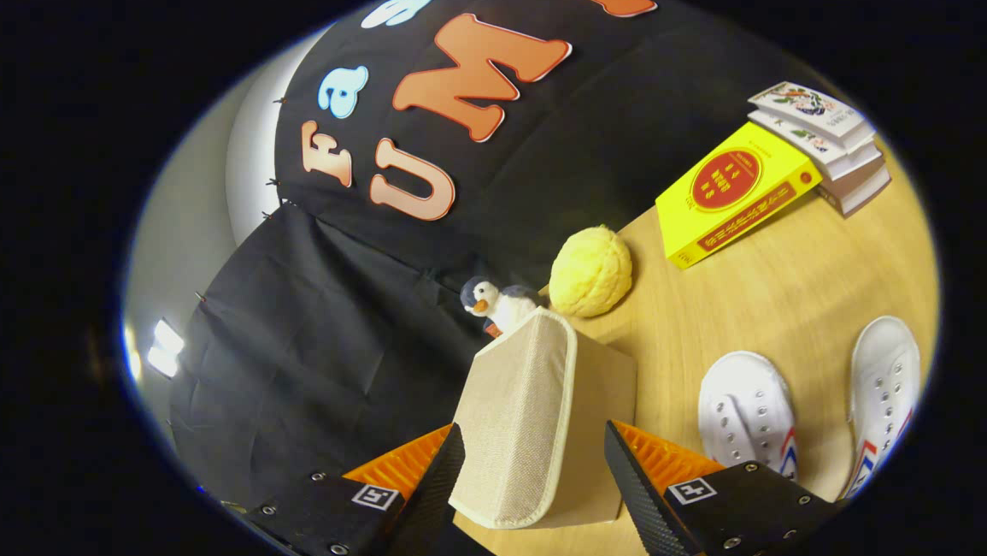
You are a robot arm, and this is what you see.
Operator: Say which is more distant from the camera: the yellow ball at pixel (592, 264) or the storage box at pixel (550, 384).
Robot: Probably the yellow ball.
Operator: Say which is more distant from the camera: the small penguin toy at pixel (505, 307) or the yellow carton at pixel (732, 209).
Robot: Probably the small penguin toy.
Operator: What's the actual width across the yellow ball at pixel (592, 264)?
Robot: Around 13.5 cm across.
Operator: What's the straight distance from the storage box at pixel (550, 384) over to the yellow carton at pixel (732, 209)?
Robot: 32.4 cm or so.
